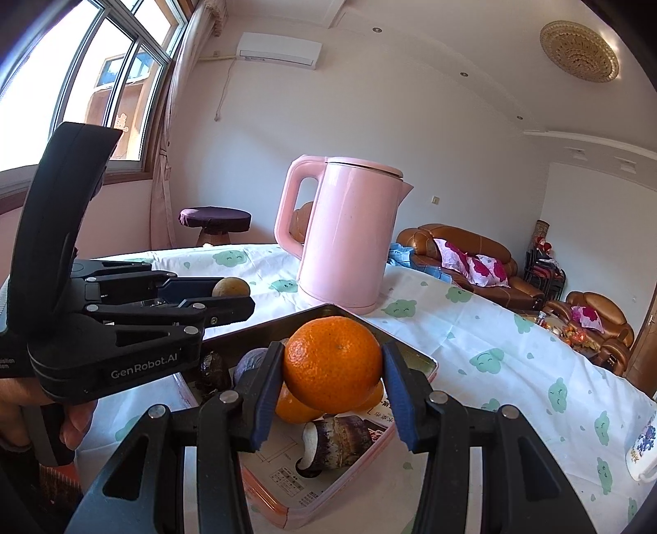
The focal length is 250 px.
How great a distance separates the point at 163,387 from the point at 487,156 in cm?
377.1

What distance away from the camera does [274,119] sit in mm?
1972

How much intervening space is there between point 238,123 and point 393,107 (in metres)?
1.595

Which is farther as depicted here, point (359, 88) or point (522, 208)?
point (522, 208)

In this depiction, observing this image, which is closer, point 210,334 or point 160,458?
point 160,458

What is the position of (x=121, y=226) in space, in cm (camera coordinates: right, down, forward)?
(-161.9, -43.6, 140.4)

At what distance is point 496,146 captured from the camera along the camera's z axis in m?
2.576

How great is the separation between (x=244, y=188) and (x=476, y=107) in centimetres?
306.6

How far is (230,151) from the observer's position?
1992 millimetres

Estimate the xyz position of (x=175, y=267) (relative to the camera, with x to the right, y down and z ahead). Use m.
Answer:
(-0.255, -0.026, 0.357)

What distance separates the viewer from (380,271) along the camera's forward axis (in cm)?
39.1

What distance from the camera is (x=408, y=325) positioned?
380mm

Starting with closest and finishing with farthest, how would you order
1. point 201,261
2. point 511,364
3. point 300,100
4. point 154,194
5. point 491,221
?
point 511,364
point 201,261
point 154,194
point 300,100
point 491,221

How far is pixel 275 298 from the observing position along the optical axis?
14.87 inches

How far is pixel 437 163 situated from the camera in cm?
251.3

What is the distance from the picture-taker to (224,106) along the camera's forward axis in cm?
178.4

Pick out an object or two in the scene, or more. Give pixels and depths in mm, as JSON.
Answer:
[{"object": "big orange", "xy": [331, 363], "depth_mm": 100}]

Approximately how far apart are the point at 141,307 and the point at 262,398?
0.079 m
